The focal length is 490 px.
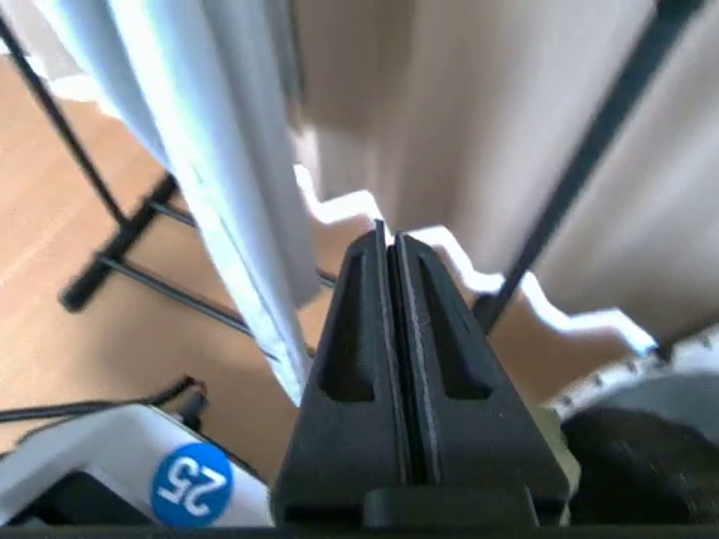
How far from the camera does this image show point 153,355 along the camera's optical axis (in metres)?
0.908

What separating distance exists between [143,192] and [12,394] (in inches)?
18.59

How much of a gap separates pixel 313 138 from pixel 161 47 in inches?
25.99

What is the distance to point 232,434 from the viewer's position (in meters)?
0.845

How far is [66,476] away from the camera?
1.943 feet

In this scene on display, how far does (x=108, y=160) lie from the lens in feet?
3.608

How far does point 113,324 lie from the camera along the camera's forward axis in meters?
0.935

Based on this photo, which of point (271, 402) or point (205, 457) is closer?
point (205, 457)

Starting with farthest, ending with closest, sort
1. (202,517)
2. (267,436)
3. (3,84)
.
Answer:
(3,84) > (267,436) > (202,517)

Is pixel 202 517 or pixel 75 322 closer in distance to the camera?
pixel 202 517

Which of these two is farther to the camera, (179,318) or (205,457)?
(179,318)

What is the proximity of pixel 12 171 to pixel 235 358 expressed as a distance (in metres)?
0.718

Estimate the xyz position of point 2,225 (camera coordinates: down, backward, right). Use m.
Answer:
(-0.096, -1.032, -0.777)

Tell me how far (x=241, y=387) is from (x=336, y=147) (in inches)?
19.29

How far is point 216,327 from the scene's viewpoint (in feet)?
3.053

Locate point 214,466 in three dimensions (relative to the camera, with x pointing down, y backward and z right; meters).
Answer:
(0.253, -0.615, -0.185)

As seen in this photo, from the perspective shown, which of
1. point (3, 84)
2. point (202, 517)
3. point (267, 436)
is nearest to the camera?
point (202, 517)

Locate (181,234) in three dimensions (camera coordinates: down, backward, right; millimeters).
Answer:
(-74, -1019, -375)

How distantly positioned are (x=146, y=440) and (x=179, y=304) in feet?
1.207

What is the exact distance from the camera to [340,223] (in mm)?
1013

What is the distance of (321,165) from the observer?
1021 millimetres

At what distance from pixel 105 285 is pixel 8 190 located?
36.4cm

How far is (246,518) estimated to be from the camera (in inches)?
23.09
